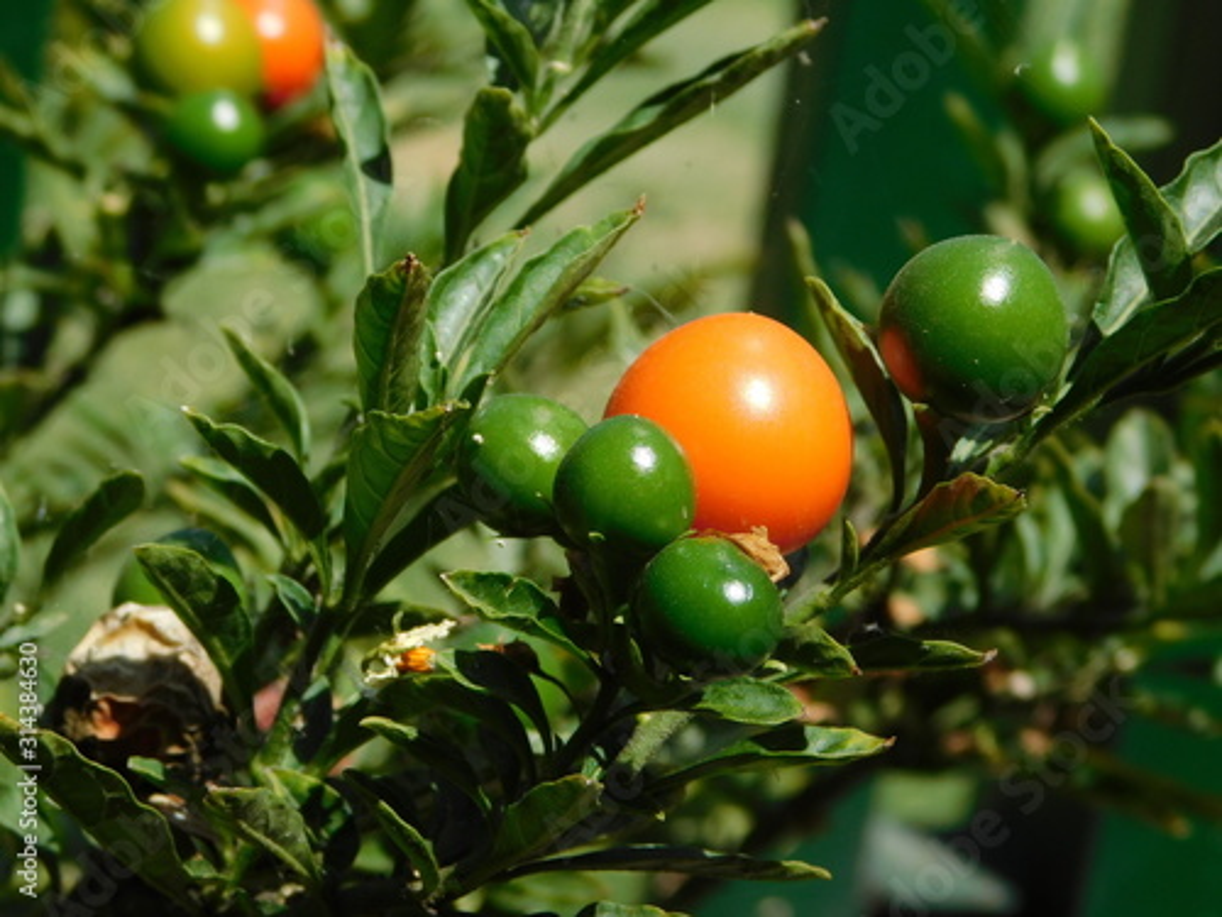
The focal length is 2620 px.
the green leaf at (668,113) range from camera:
173mm
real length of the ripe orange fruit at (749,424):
15mm
